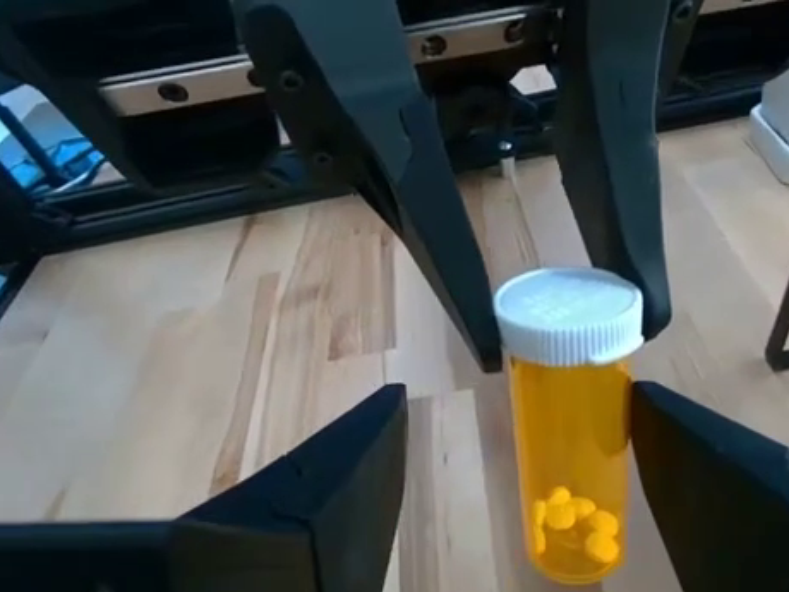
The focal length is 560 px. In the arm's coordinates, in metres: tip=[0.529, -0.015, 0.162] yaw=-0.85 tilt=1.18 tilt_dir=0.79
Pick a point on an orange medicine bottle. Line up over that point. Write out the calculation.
Orange medicine bottle: at (575, 450)
Going straight down, the gripper lands at: (527, 403)
Gap right in the image ≈ 0.008 m
Gap up in the image ≈ -0.012 m
Image right, in the arm's axes = (cos(yaw), sin(yaw)) = (cos(-0.85), sin(-0.85)) = (0.660, -0.751)
Image up, in the arm's axes = (-sin(yaw), cos(yaw)) = (0.751, 0.660)
Move = gap right * image right + gap up * image up = 0.008 * (0.660, -0.751) + (-0.012) * (0.751, 0.660) = (-0.004, -0.014) m
Target = tip + move = (0.529, -0.015) + (-0.004, -0.014) = (0.525, -0.029) m
Distance to move = sqrt((-0.004)^2 + (-0.014)^2) = 0.015 m
Already lined up (within 0.02 m)? 0.015 < 0.02, so yes
